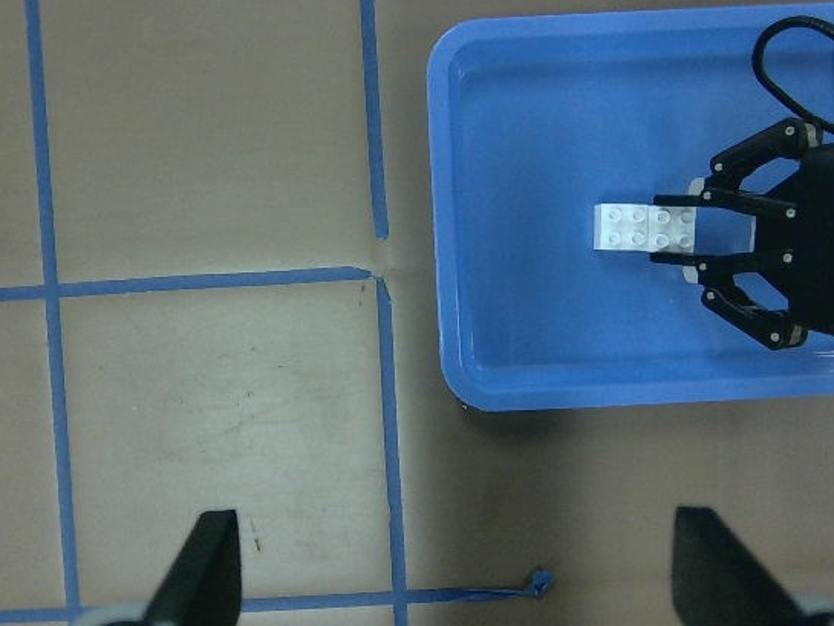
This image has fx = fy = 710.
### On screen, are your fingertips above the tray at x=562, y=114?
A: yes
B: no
B

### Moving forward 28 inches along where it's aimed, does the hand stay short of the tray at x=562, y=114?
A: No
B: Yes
A

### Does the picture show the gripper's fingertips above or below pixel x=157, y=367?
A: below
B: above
A

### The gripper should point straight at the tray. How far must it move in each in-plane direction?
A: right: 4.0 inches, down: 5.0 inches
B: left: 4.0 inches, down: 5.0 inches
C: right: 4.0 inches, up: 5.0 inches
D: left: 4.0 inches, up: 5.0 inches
C

